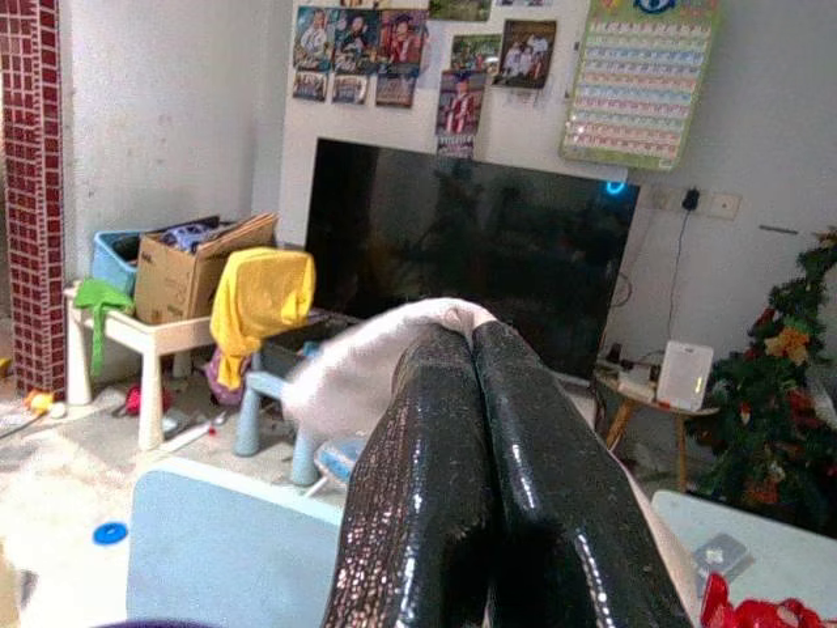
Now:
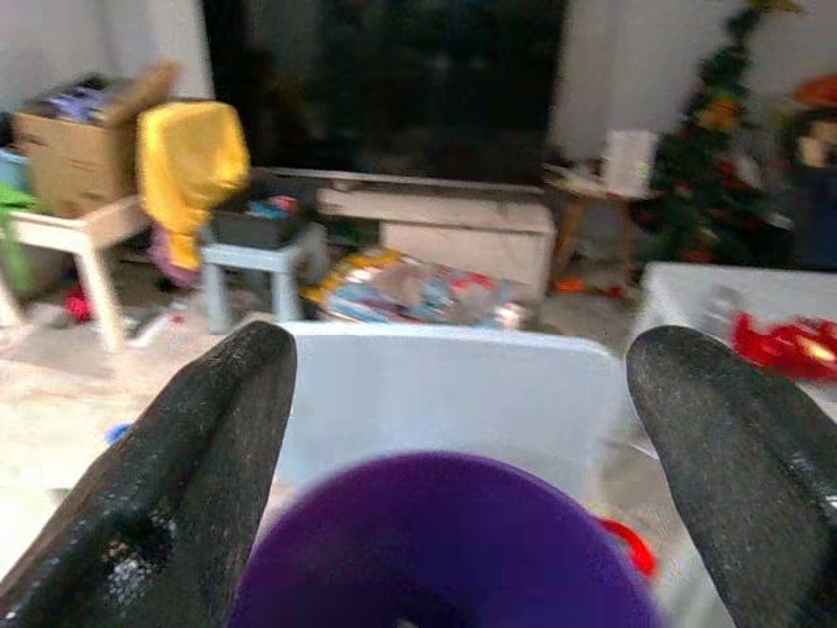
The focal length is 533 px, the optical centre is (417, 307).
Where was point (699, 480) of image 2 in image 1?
on the gripper
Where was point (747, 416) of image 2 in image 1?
on the gripper
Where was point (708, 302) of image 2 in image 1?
[699, 551]
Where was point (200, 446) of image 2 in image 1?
on the gripper
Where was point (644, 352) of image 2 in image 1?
on the gripper
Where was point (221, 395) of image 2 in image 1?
on the gripper
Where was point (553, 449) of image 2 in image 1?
out of view
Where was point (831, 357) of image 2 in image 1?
out of view
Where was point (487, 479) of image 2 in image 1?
out of view
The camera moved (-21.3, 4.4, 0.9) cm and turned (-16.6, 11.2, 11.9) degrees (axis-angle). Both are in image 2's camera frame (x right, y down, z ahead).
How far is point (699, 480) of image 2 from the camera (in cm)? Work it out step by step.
Match in image 1: it moves with the camera, so can't triangulate
Depth ≈ 8.1 cm
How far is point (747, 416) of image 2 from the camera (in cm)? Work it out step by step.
Match in image 1: it moves with the camera, so can't triangulate
Depth ≈ 7.0 cm
